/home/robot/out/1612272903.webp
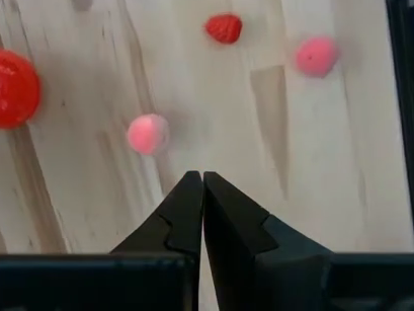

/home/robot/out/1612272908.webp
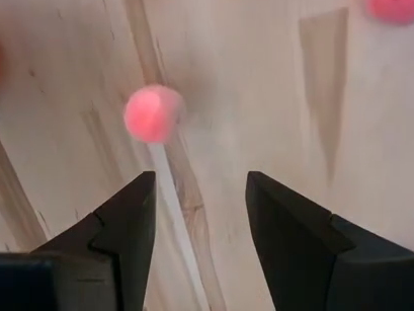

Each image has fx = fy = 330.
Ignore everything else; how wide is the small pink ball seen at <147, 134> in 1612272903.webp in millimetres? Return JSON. {"value_mm": 31}
